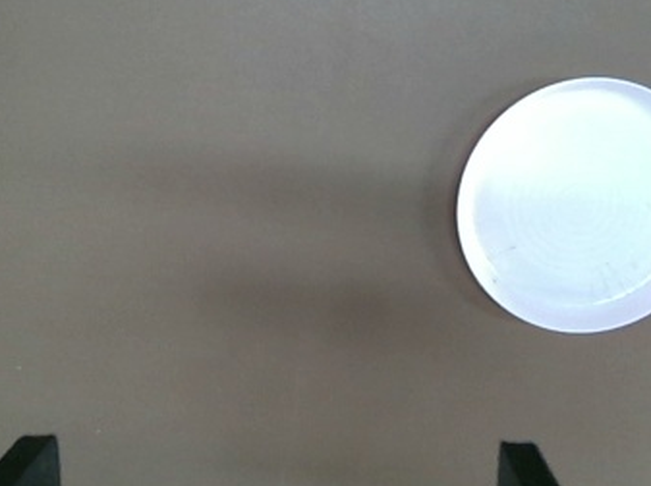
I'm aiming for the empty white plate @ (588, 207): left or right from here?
right
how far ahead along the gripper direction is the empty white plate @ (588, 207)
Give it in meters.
about 0.380 m
